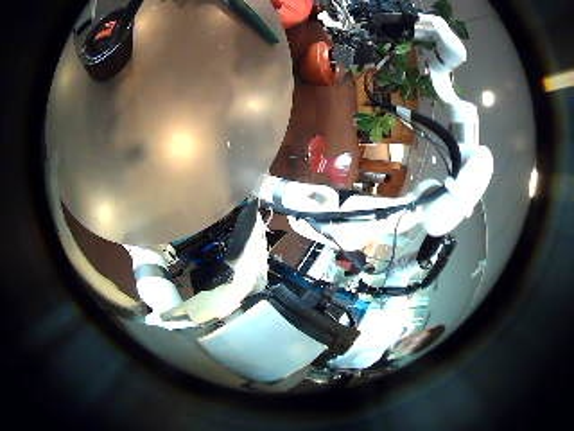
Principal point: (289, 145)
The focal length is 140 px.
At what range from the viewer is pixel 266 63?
0.423m

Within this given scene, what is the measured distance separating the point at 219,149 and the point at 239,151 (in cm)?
6.0

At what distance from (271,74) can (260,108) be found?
0.465ft

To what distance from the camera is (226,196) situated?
33.6 cm

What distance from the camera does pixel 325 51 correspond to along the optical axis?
5.034 ft

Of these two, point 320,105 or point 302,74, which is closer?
point 302,74

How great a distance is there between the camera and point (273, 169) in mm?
1637

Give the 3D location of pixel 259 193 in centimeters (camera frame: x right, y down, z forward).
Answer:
(-10.3, 16.2, 44.6)

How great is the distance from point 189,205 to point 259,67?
0.445m

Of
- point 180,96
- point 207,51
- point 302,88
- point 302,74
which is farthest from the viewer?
point 302,88

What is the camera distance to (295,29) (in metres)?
1.790

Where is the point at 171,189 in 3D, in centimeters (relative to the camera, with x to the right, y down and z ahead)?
(-25.6, 9.5, 22.6)

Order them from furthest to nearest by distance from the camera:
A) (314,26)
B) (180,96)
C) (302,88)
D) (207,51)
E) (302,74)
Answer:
(314,26)
(302,88)
(302,74)
(207,51)
(180,96)

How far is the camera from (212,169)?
30.5 centimetres

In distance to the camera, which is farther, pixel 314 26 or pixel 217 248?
pixel 314 26

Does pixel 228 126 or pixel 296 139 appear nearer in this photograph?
pixel 228 126

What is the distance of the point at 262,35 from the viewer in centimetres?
39.5

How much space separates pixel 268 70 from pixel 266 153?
287 mm

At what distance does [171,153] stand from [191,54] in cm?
23.2

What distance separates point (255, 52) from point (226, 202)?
464 millimetres

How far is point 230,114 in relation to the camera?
33.8 cm

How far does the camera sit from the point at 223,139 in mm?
326

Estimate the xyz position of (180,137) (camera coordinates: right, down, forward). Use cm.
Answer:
(-23.6, -1.8, 24.3)
